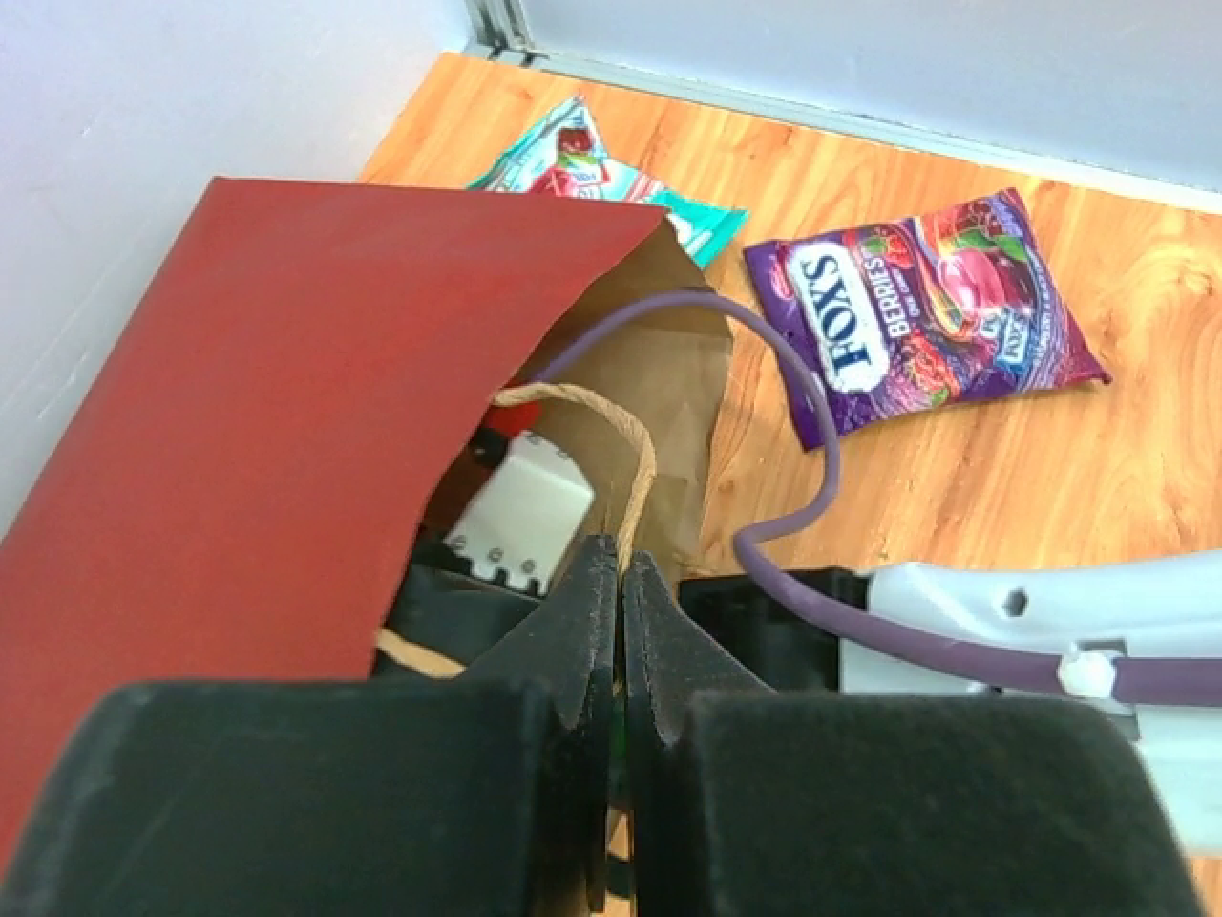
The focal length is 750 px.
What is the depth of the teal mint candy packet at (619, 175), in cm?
49.2
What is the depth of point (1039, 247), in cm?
44.0
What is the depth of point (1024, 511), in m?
0.38
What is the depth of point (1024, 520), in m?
0.38
